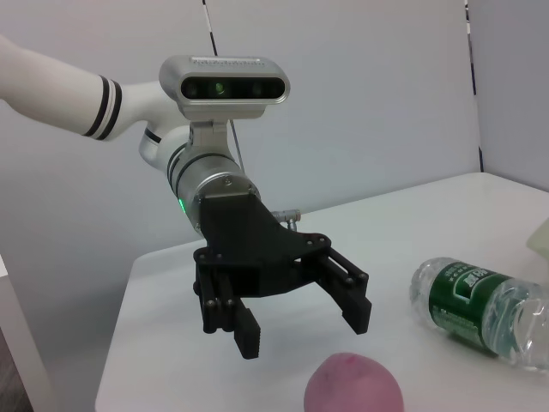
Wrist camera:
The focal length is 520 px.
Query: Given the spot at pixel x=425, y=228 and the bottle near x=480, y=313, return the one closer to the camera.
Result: bottle near x=480, y=313
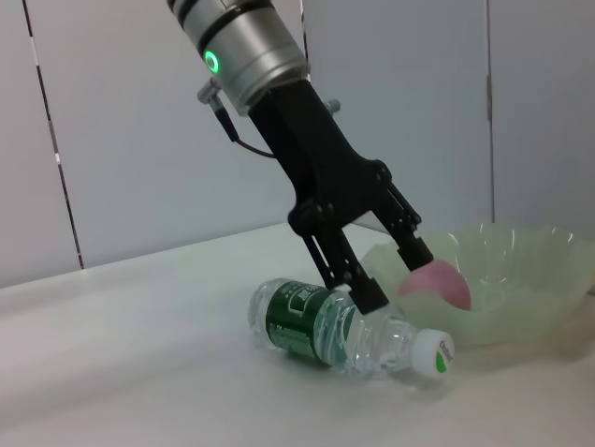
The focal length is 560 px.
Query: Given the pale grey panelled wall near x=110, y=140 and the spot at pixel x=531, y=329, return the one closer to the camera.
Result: spot at pixel x=531, y=329
